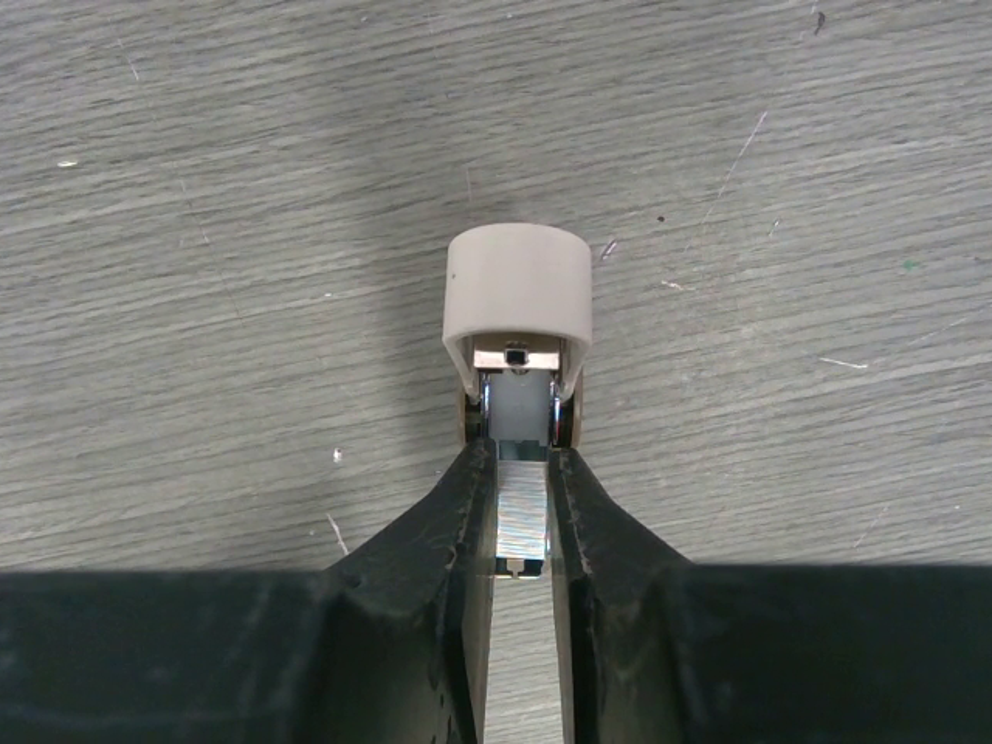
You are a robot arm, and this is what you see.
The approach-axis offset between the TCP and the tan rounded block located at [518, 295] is 1.0 cm.
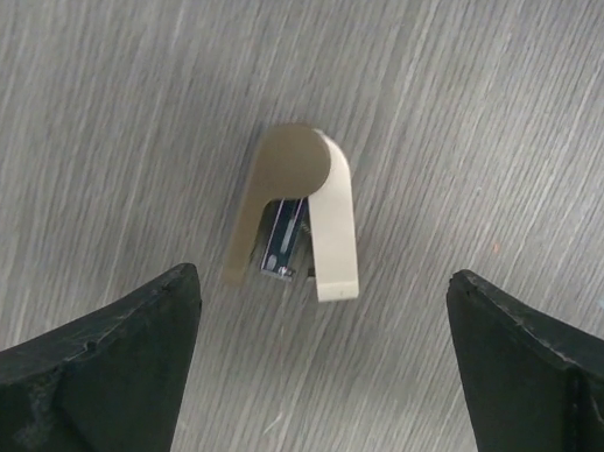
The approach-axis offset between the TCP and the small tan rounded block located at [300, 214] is 3.7 cm.
